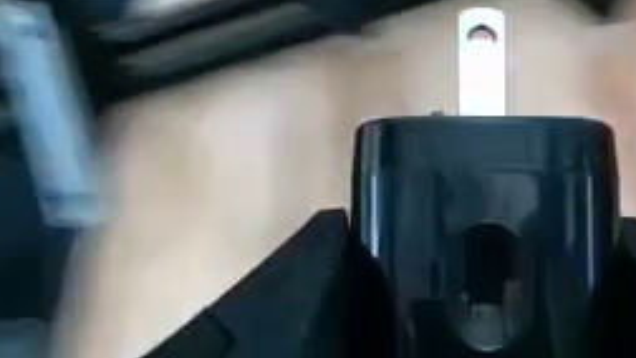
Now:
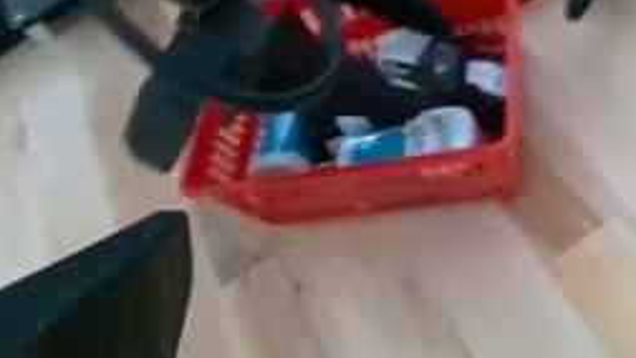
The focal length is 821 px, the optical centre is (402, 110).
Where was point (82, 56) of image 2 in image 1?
[569, 15]
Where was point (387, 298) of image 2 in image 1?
out of view
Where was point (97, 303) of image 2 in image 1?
on the gripper
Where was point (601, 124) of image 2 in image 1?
out of view
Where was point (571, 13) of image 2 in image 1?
out of view
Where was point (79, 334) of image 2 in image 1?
on the gripper
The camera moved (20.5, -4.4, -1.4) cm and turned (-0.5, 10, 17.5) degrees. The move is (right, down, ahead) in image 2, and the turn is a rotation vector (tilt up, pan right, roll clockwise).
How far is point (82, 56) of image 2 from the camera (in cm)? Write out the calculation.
In image 1: (569, 15)
Lens distortion: small
With the camera's turn undone = (569, 15) rotated by (0.5, -10, -17.5) degrees = (389, -14)
Shift in x = 389 − 82 = 307 px
Pixels from centre = 389 − 402 = -13 px
Depth = (focal length × move right − pixels from centre × move ahead) / shift = (821 × 20.5 − (-13) × (-1.4)) / 307 = (16830.5 − 18.2) / 307 = 16812.3 / 307 = 54.8 cm
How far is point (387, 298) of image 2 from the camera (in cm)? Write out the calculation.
In image 1: out of view, so can't triangulate
Depth by eye ≈ 35.5 cm
